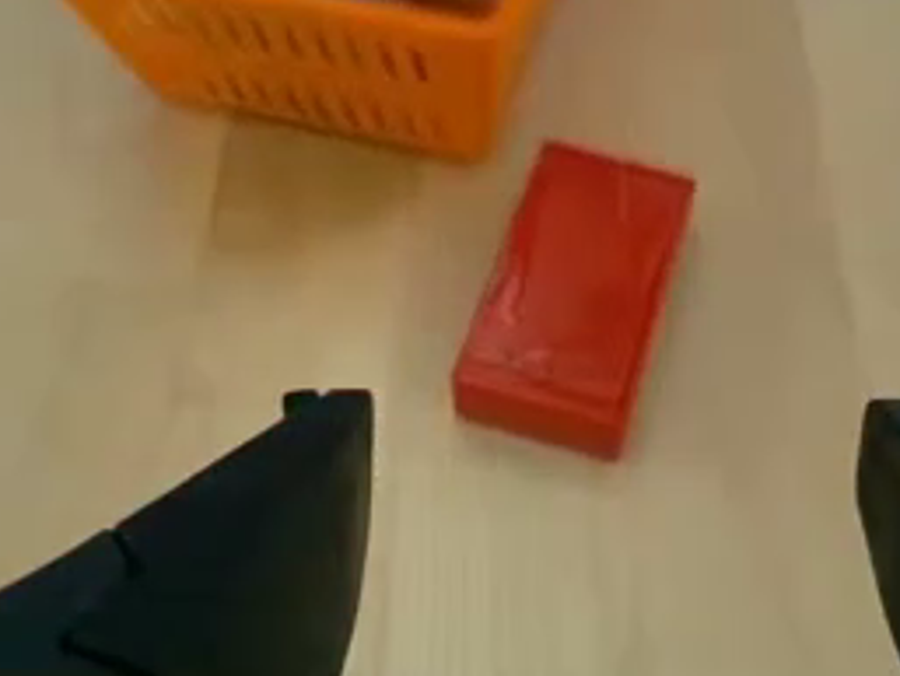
The side of the image the red block near (572, 292) must move toward to reach the orange basket near (295, 22) is the left.
In image terms, the vertical direction the orange basket near (295, 22) must move to reach the red block near (572, 292) is down.
